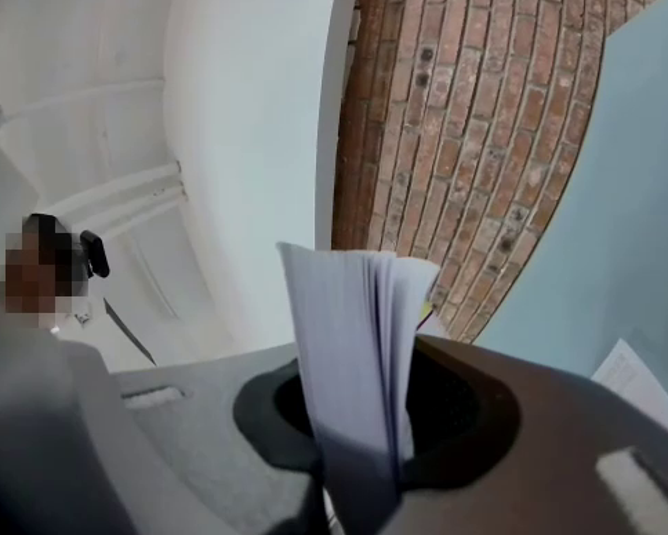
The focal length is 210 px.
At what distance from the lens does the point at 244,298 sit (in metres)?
1.511

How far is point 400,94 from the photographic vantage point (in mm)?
415

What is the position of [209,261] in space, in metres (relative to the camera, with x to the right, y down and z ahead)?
(-1.029, -0.025, 1.680)

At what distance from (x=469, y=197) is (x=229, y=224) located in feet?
3.590

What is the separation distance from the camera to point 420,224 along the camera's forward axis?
585 millimetres

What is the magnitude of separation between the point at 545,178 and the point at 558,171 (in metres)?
0.036

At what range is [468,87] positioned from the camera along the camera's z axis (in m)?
0.310

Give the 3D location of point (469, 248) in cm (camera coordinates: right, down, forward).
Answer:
(39.0, -4.4, 52.6)

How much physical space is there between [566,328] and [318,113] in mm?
726

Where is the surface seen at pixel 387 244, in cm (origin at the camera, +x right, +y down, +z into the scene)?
(18.0, -7.6, 70.2)

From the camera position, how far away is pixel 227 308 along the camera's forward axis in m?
2.082

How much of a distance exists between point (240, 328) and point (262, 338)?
49.8 centimetres

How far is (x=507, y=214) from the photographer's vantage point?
0.411m

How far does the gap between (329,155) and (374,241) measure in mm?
332

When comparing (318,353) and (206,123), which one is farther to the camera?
(206,123)

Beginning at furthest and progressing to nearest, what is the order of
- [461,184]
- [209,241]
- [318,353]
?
[209,241]
[461,184]
[318,353]

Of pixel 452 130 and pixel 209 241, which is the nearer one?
pixel 452 130

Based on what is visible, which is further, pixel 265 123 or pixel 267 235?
pixel 267 235

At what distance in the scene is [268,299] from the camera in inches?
48.83

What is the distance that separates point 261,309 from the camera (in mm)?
1400

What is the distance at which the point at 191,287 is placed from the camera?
2104mm

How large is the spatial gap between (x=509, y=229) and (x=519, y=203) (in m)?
0.077

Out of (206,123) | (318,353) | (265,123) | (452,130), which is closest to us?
(318,353)
